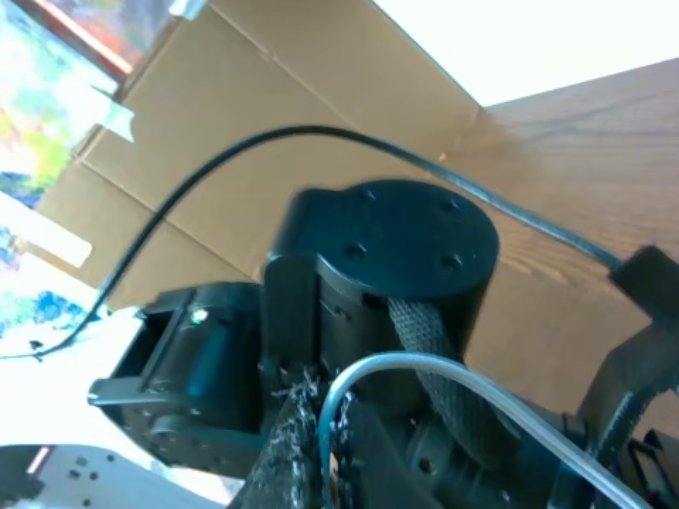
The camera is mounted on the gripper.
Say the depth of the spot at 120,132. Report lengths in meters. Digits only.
0.826
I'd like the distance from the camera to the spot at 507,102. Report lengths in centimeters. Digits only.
94.5
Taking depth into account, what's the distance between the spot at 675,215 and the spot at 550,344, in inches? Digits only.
6.9
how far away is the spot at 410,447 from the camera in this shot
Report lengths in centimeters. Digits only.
16.5
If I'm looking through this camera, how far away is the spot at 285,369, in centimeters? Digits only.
16.3
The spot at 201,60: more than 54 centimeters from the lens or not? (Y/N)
Y
